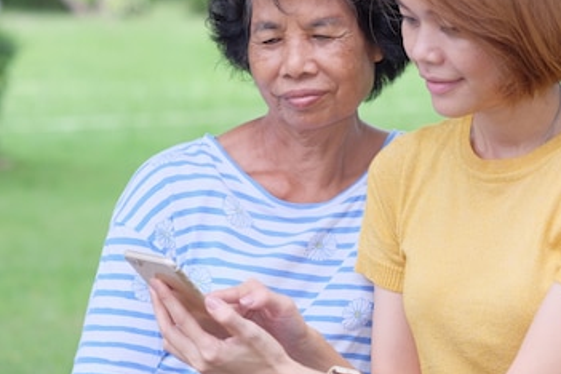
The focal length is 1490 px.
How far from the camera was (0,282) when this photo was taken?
7774 mm

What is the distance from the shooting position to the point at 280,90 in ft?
8.48

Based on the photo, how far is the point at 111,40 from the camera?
26638mm

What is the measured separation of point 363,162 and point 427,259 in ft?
1.57

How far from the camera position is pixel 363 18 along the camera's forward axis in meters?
2.60

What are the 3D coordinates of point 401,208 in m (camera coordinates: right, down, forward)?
(0.19, 0.03, 2.36)

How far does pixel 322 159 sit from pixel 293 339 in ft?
1.55

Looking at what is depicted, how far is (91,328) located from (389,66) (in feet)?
2.36

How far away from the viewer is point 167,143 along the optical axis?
519 inches

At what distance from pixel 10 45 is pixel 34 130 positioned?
102 inches

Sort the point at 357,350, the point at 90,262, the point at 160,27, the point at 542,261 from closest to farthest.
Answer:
the point at 542,261 < the point at 357,350 < the point at 90,262 < the point at 160,27

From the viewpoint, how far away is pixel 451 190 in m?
2.29

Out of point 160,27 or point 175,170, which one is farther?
point 160,27

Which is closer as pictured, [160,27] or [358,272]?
[358,272]

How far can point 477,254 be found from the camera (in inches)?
86.8

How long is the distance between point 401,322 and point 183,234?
43cm

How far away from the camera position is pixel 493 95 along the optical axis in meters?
2.15

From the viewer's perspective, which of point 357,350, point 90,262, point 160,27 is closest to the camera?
point 357,350

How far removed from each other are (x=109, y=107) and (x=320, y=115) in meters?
13.9

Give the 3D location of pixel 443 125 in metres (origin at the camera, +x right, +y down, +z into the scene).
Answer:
(0.26, -0.10, 2.39)

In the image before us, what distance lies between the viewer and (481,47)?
6.87 feet

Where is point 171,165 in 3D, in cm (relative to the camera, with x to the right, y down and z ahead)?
(-19, -4, 262)

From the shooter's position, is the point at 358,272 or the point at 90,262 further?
the point at 90,262
